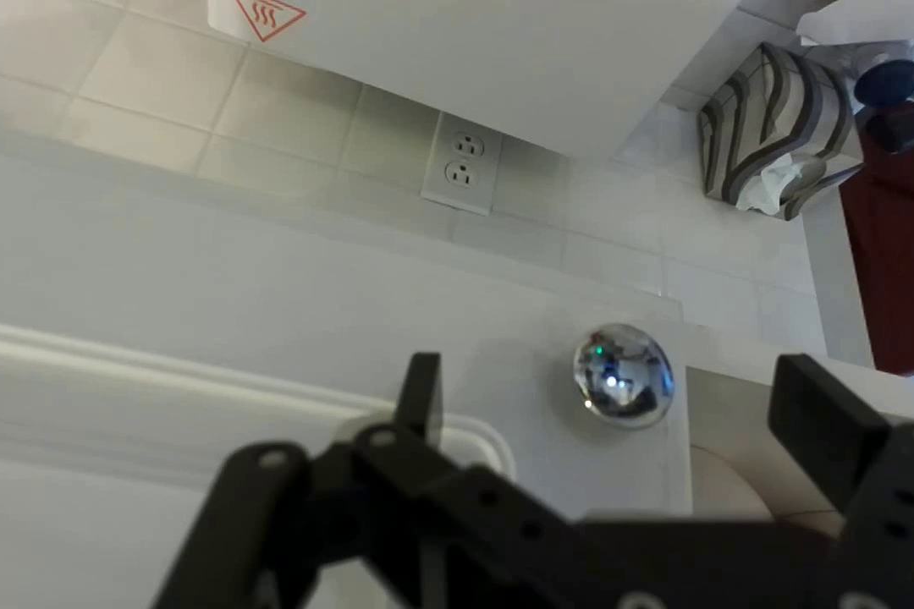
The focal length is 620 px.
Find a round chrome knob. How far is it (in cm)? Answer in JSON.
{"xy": [624, 376], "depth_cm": 18.6}
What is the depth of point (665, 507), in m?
0.187
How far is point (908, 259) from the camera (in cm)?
135.1
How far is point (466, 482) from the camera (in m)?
0.095
